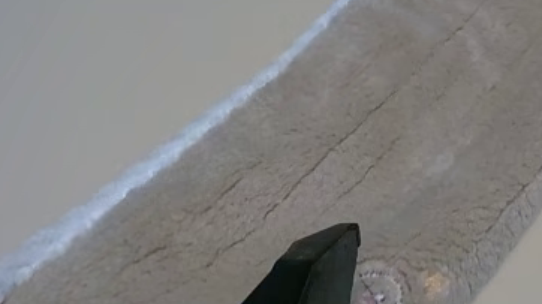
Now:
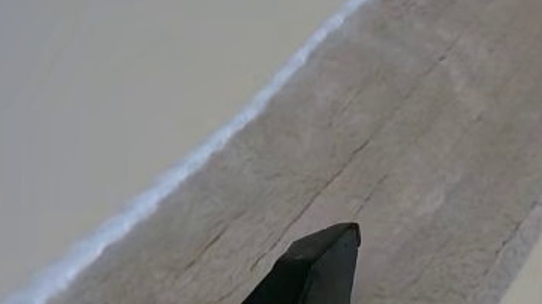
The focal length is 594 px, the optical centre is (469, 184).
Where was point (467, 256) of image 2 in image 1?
[472, 214]
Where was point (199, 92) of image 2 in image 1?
[226, 53]
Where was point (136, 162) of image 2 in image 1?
[163, 115]
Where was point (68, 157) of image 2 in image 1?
[99, 109]
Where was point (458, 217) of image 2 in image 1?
[466, 177]
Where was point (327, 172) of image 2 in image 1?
[341, 130]
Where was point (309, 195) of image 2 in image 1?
[322, 150]
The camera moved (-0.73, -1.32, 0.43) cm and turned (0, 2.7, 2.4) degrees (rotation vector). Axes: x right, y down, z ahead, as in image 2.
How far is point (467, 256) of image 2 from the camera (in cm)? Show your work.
In image 1: (472, 214)
Lens distortion: small
Without the rotation = (472, 214) rotated by (0, -2.7, -2.4) degrees = (445, 214)
Disparity in y = 214 − 256 = -42 px
Pixels from centre = 214 − 184 = 30 px
Depth = (focal length × move down − pixels from centre × move ahead) / disparity = (594 × (-1.32) − 30 × 0.43) / (-42) = (-784.08 − 12.9) / (-42) = -796.98 / (-42) = 19.0 cm
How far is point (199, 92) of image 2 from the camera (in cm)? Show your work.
In image 1: (226, 53)
Lens distortion: small
Without the rotation = (226, 53) rotated by (0, -2.7, -2.4) degrees = (187, 61)
Disparity in y = 61 − 92 = -31 px
Pixels from centre = 61 − 184 = -123 px
Depth = (focal length × move down − pixels from centre × move ahead) / disparity = (594 × (-1.32) − (-123) × 0.43) / (-31) = (-784.08 − (-52.89)) / (-31) = -731.19 / (-31) = 23.6 cm
